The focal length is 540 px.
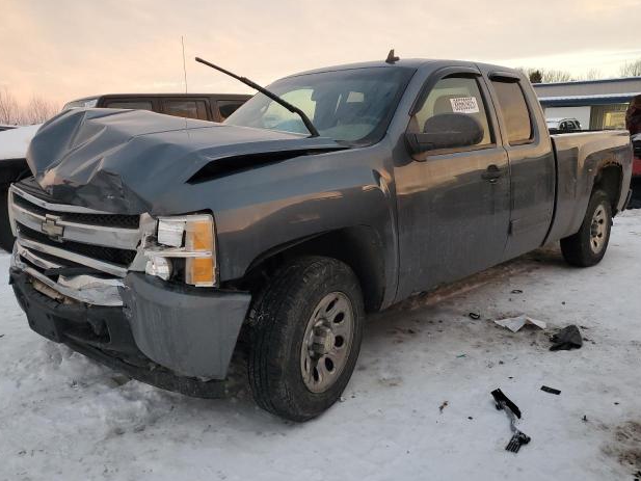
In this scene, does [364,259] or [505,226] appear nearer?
[364,259]

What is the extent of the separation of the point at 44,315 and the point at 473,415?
2.21 metres

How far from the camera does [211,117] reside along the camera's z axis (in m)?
8.54

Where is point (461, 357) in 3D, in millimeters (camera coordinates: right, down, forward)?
(892, 741, 3401)

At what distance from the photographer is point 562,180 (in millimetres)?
4492

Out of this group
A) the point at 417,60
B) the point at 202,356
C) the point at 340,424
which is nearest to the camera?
the point at 202,356

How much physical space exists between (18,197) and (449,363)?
273cm

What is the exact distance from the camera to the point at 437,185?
3.21 metres

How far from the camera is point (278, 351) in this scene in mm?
2422

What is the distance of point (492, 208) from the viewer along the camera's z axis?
367cm

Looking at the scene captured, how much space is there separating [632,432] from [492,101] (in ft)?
7.76

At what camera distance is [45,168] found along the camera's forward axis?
2740 mm

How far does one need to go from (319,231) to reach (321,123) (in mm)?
1008

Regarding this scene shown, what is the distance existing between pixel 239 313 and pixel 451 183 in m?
1.69

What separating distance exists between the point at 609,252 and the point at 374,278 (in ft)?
14.1

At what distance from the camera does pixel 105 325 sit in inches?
96.4

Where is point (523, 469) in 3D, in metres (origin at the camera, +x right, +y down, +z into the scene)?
(0.87, 0.98, 2.31)

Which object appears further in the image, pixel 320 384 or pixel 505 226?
pixel 505 226

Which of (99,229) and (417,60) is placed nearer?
(99,229)

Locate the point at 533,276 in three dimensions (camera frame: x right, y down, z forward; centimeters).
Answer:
(204, 35, 518)

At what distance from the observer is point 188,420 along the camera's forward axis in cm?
272

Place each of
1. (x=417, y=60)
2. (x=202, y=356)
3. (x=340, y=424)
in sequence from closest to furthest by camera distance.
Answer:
(x=202, y=356)
(x=340, y=424)
(x=417, y=60)

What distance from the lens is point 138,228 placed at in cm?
227
